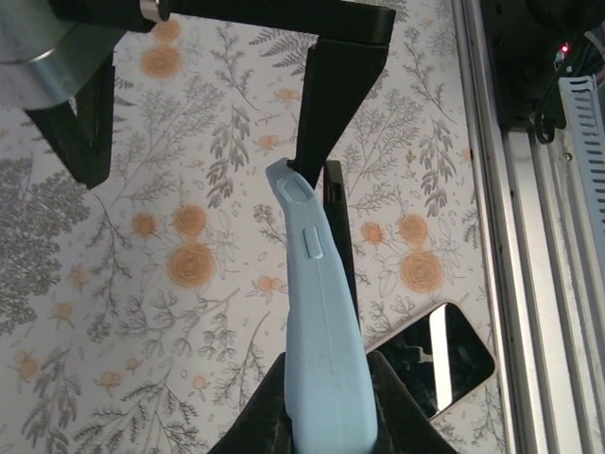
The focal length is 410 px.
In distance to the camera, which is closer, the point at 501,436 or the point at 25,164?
the point at 501,436

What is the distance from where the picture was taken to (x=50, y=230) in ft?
1.177

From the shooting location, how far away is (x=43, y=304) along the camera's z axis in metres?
0.339

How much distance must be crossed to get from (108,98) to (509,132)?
38.5 cm

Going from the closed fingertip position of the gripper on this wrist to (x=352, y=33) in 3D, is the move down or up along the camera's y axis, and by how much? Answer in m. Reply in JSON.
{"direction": "up", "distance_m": 0.086}

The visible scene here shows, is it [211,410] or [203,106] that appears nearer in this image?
[211,410]

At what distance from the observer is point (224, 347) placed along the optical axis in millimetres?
336

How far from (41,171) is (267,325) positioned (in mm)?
245

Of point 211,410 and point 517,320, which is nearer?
point 211,410

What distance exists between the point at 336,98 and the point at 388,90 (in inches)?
12.93

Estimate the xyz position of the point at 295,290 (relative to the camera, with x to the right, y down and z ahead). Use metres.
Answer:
(-0.001, 0.014, 0.090)

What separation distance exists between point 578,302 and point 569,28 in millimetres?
248

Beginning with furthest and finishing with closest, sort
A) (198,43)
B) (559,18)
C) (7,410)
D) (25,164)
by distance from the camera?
(198,43), (25,164), (559,18), (7,410)

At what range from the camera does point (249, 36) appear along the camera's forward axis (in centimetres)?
43.6

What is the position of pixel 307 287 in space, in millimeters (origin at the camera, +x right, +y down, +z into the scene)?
(1, 13, 90)

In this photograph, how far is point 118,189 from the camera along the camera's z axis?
37.4 cm

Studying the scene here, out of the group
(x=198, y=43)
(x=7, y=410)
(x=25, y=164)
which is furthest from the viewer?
(x=198, y=43)

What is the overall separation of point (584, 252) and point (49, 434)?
48.0 centimetres

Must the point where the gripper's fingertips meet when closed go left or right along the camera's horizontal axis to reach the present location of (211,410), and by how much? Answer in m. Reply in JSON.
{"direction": "left", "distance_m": 0.077}

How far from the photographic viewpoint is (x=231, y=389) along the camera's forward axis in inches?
12.86

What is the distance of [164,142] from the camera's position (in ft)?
1.283

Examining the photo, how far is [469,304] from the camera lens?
0.359m

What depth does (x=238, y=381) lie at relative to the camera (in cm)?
32.9

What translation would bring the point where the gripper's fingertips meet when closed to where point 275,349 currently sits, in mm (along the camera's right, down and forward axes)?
(-28, 66, 243)

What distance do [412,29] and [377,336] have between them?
33.9 centimetres

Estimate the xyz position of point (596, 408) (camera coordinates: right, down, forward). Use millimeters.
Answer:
(250, 154, 333)

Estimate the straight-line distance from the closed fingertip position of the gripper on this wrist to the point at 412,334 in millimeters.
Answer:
262
